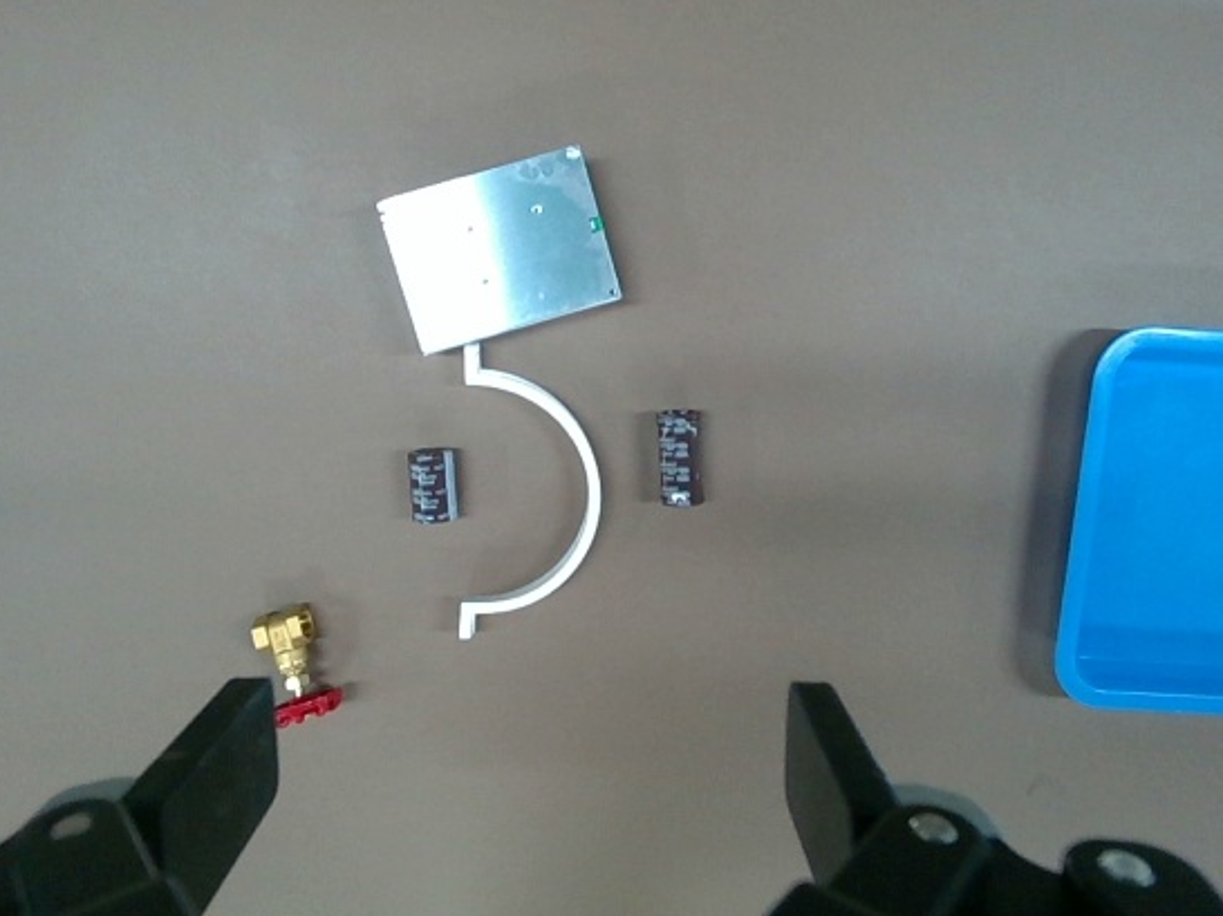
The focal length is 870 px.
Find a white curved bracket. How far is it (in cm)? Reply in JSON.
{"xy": [484, 379], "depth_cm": 56.2}
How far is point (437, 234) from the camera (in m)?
0.533
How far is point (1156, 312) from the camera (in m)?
0.593
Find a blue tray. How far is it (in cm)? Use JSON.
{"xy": [1177, 610], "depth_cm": 61.6}
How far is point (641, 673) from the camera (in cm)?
61.3
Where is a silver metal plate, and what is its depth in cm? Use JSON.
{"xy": [500, 251], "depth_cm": 53.7}
